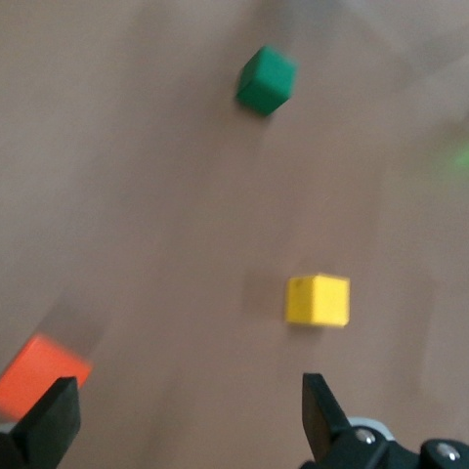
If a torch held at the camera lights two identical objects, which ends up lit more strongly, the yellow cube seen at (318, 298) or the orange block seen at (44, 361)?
The orange block.
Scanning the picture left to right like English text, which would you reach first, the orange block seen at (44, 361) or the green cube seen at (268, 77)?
The orange block.
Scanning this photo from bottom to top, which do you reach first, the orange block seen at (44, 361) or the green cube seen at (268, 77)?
The orange block.
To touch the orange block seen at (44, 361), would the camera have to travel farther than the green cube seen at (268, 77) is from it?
No.
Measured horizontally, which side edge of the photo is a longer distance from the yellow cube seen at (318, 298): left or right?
Left.
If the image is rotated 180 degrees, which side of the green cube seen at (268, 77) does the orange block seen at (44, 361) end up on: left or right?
Right.
